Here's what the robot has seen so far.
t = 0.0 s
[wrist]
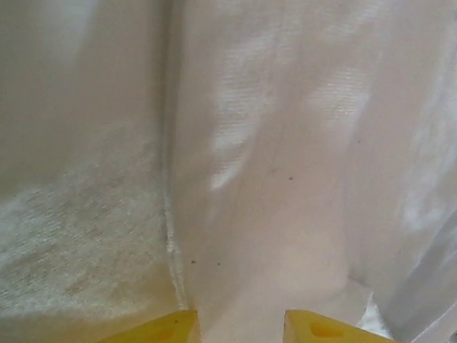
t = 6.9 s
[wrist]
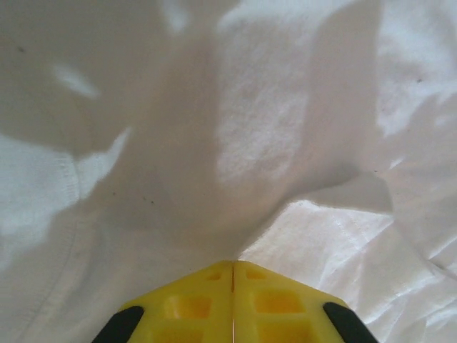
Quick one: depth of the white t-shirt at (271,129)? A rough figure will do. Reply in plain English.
Approximately 10cm.
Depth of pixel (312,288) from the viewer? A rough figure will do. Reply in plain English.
It's roughly 7cm from the lens.
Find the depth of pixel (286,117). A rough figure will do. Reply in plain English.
Roughly 10cm.
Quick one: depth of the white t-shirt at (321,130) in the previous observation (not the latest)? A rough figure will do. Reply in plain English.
That's 10cm.
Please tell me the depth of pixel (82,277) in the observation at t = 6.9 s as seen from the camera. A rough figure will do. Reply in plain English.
11cm or so.
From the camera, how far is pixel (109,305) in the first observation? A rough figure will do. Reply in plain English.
9cm, roughly.
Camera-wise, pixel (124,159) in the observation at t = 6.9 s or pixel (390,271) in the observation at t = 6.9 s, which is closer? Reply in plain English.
It's pixel (124,159) in the observation at t = 6.9 s.
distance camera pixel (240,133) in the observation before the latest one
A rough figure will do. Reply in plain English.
Its depth is about 9cm.
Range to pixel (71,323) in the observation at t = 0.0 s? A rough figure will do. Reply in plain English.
Approximately 9cm.
